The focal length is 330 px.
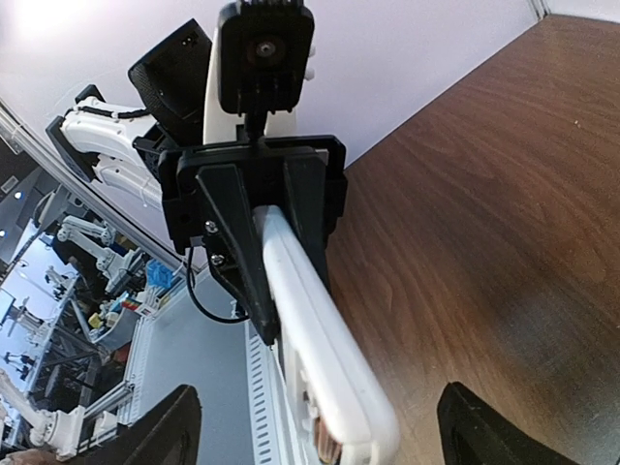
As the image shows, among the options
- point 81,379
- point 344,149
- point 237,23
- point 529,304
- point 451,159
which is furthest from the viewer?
point 81,379

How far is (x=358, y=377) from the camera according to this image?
67mm

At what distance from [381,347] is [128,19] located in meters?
0.630

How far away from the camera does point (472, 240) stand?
0.323m

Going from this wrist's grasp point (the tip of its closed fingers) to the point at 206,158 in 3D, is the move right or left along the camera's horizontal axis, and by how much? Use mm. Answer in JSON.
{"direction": "left", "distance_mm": 53}

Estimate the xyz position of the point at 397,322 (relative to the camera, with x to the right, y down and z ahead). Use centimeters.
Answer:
(8.6, 9.5, 32.4)

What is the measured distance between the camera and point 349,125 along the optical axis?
61.1cm

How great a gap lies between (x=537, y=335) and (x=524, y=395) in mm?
51

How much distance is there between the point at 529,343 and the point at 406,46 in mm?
551

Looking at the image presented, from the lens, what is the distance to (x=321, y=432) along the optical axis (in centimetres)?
6.4

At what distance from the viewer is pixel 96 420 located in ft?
2.066

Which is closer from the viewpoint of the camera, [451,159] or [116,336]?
[451,159]

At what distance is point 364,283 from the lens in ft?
1.277

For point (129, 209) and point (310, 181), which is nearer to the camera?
point (310, 181)

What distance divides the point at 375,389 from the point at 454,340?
0.799 feet

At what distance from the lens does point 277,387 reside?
366mm

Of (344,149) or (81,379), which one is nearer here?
(344,149)

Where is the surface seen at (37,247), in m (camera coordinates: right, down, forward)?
(-3.348, 0.205, 2.981)

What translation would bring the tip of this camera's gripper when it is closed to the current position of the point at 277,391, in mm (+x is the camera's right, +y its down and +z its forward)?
(-46, 139, 270)

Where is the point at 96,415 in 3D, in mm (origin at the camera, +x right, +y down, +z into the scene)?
(-564, 477, 625)

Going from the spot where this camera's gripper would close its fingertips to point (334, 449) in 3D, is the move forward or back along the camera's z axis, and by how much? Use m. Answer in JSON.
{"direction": "back", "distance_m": 0.033}

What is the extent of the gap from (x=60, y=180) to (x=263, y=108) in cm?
63.7

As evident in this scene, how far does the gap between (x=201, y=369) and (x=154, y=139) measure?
1.250 feet

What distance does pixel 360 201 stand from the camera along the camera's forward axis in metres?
0.500

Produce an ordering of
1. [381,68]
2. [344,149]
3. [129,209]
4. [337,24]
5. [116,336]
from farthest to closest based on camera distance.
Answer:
1. [116,336]
2. [129,209]
3. [381,68]
4. [337,24]
5. [344,149]

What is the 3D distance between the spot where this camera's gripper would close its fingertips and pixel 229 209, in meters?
0.082

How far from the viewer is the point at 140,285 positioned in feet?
3.863
